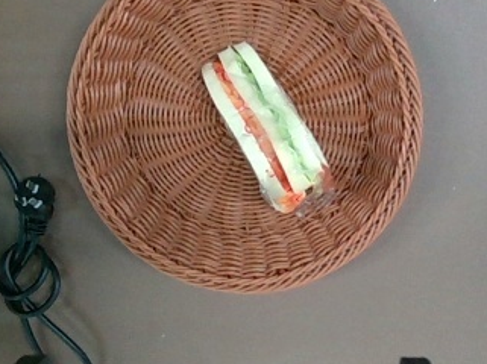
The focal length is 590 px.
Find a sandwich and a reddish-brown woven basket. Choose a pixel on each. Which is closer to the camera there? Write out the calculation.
Sandwich: at (281, 150), depth ≈ 43.0 cm
Reddish-brown woven basket: at (164, 173), depth ≈ 54.0 cm
Depths: 43.0 < 54.0
Closer: sandwich
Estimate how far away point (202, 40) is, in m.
0.506
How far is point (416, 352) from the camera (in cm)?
58.5
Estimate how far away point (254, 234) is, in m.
0.549
